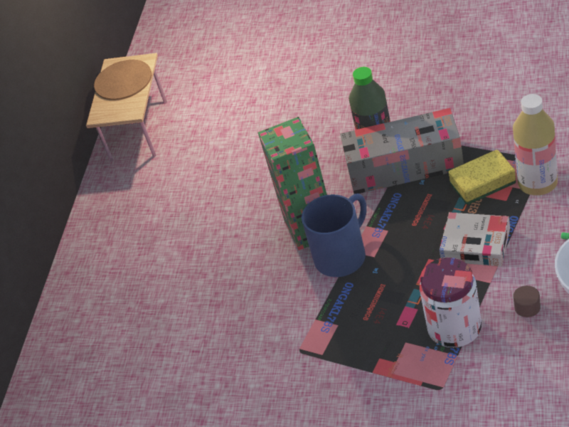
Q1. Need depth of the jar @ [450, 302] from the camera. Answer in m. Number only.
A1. 1.59

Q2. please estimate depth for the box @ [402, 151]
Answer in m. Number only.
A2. 1.85

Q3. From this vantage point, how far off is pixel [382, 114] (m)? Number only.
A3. 1.90

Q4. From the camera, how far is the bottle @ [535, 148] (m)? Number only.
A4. 1.75

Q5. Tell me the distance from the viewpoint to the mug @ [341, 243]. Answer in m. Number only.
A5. 1.74

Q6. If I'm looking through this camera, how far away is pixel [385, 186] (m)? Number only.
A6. 1.90

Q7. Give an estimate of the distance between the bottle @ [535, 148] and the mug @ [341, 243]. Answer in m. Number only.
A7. 0.32

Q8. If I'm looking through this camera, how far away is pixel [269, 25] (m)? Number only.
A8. 2.27

